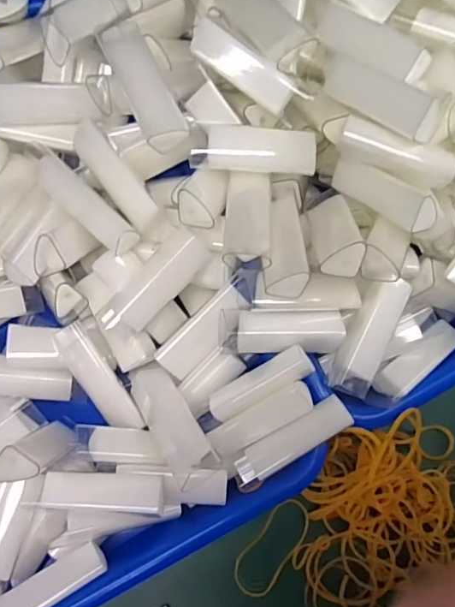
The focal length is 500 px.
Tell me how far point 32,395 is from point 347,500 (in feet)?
0.574

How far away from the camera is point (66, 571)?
0.231 meters

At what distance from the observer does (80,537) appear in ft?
0.771

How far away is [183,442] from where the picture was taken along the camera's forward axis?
0.232 metres

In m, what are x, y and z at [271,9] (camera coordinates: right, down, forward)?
(0.023, -0.144, 0.270)

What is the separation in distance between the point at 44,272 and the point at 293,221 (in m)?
0.128

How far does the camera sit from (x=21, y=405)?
0.254 metres

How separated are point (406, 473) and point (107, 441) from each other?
0.161 metres

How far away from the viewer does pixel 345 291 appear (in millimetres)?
265

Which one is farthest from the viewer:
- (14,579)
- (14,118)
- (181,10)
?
(181,10)

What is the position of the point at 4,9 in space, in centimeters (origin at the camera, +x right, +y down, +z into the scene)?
(-11.4, -14.8, 28.3)

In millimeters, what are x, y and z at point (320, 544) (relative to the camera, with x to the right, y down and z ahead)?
(51, 132, 255)

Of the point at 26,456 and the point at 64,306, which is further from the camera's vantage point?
the point at 64,306

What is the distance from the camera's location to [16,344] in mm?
258

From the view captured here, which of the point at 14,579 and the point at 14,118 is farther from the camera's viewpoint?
the point at 14,118

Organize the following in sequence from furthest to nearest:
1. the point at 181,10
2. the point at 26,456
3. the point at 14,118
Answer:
the point at 181,10
the point at 14,118
the point at 26,456

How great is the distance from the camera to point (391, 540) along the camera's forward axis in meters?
0.251

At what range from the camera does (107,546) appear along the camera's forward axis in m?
0.255

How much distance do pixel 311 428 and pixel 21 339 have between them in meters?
0.157

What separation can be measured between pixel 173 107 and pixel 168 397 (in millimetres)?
142

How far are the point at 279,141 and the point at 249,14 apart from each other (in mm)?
65

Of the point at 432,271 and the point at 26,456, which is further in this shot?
the point at 432,271

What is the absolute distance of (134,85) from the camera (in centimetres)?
25.7
